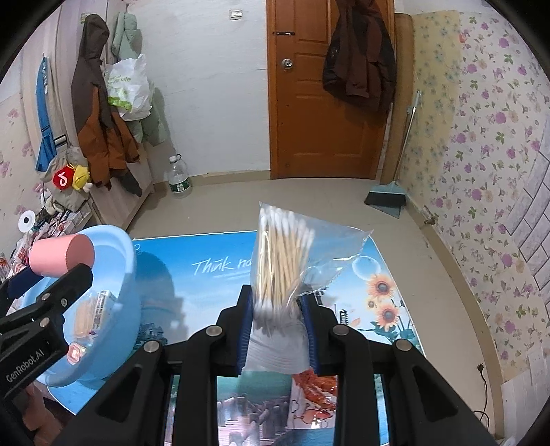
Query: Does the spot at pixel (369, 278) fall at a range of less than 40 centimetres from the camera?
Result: Yep.
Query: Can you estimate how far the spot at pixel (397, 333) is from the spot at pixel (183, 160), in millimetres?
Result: 1674 millimetres.
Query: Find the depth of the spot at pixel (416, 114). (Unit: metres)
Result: 1.016 metres.
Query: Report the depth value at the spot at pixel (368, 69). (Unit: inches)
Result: 34.4 inches.
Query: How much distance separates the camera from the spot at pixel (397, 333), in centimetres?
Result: 22.0 centimetres.
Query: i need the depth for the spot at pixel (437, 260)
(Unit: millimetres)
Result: 983 millimetres.
